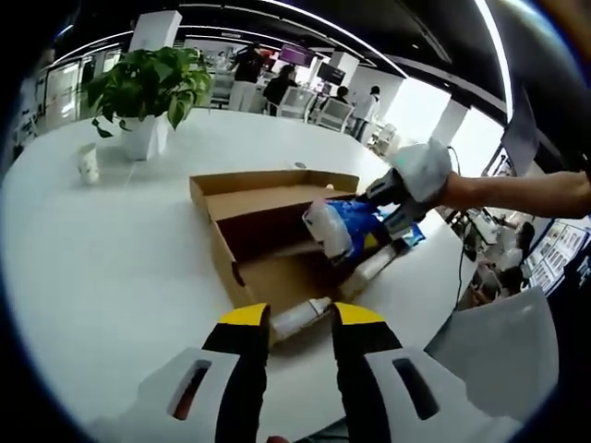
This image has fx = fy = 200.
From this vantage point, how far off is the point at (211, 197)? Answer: 13.2 inches
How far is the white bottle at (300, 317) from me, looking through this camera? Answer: 9.0 inches
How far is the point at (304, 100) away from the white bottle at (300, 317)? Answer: 116.4 inches
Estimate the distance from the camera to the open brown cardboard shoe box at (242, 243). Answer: 11.3 inches
